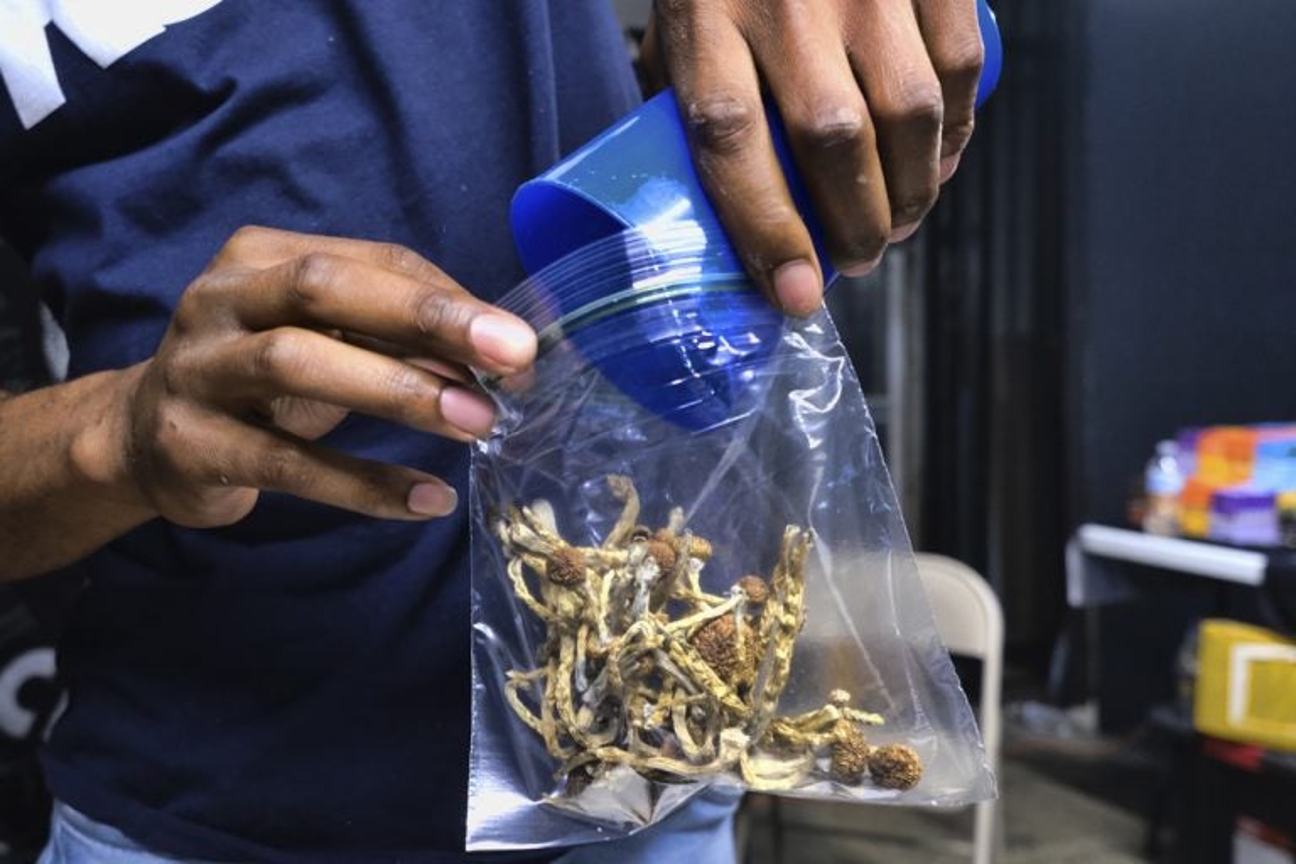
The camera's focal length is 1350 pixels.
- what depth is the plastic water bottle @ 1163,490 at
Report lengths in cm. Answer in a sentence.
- The plastic water bottle @ 1163,490 is at a depth of 275.2 cm.
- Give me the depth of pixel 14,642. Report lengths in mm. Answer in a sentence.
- Measured from the camera, pixel 14,642 is 1354 mm away.
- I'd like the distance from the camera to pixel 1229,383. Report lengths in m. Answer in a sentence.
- In this image, the depth of pixel 1229,383 is roughly 3.465 m.
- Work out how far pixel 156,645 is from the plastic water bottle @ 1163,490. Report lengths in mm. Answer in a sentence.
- Going straight from pixel 156,645 to the plastic water bottle @ 1163,490 covers 2379 mm.
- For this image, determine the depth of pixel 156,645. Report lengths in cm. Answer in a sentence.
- In camera coordinates, pixel 156,645 has a depth of 78.2 cm.
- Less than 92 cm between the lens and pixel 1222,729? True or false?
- false
